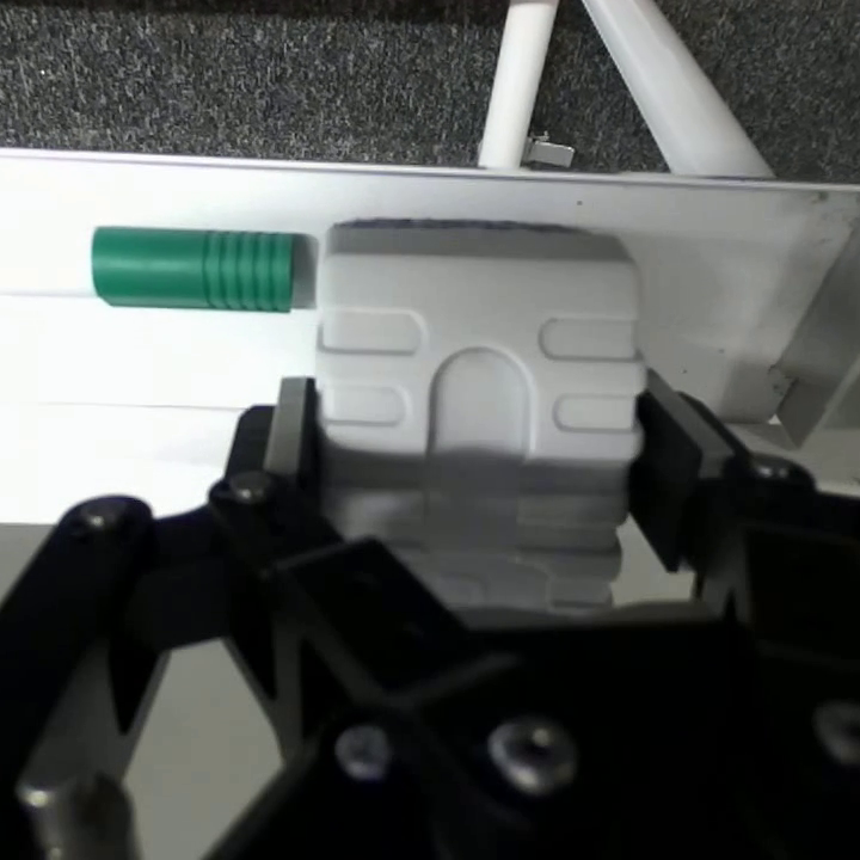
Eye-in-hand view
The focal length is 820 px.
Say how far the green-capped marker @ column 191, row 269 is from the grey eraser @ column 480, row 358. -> That's roughly 6.5 centimetres.
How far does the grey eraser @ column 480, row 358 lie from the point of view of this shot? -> 15.6 centimetres or so.
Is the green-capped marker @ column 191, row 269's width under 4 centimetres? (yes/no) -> yes
